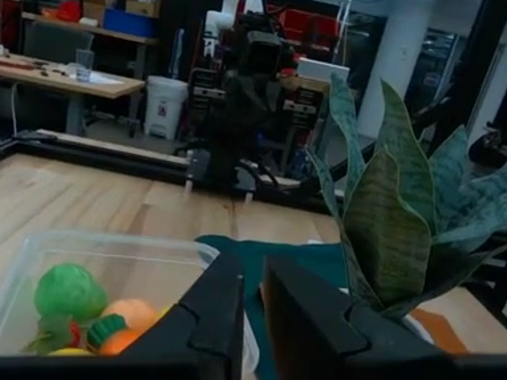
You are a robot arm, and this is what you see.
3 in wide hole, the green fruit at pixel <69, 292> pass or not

yes

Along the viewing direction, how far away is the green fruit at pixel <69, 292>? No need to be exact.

around 34 cm

